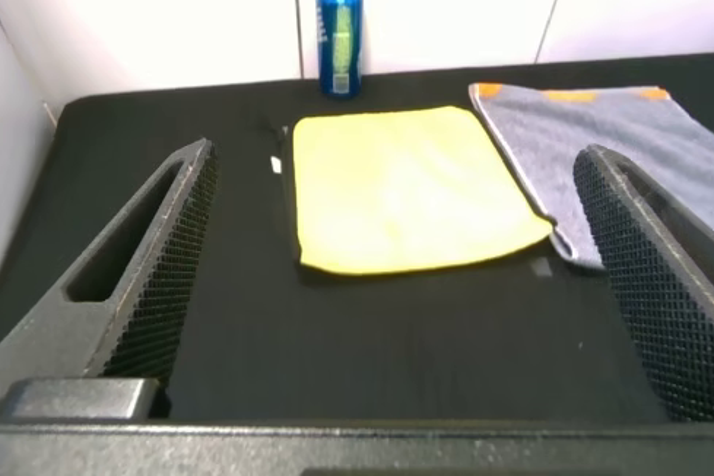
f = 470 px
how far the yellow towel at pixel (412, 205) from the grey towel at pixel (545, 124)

~28.0 cm

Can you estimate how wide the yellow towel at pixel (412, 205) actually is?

Maybe 28.8 cm.

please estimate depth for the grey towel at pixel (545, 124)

It's 71.6 cm away.

